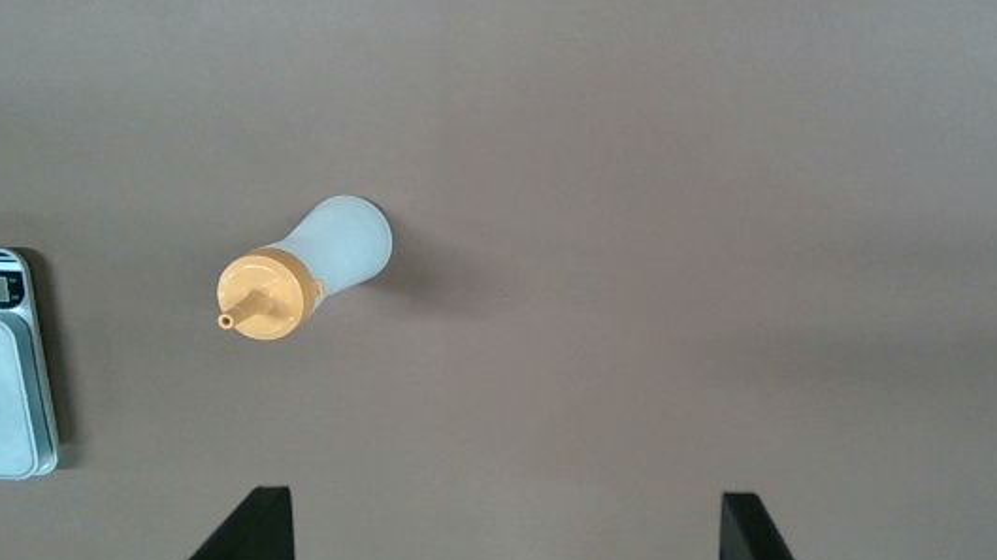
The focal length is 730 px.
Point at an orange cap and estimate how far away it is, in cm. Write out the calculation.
Pixel: (268, 291)
Opposite edges: (222, 273), (306, 316)
Span in the image = √((306 - 222)² + (316 - 273)²) = 94 px
True span ≈ 5.5 cm
Depth = focal length · true span / span in the image = 730 · 5.5 / 94 = 42.7 cm
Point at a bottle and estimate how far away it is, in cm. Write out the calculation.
Pixel: (340, 247)
Opposite edges: (282, 240), (321, 300)
Span in the image = √((321 - 282)² + (300 - 240)²) = 72 px
True span ≈ 4.7 cm
Depth = focal length · true span / span in the image = 730 · 4.7 / 72 = 47.7 cm
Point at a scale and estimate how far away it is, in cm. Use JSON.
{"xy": [4, 432], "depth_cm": 60.4}
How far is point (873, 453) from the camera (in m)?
0.600
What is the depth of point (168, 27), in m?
0.553
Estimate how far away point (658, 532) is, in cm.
62.9
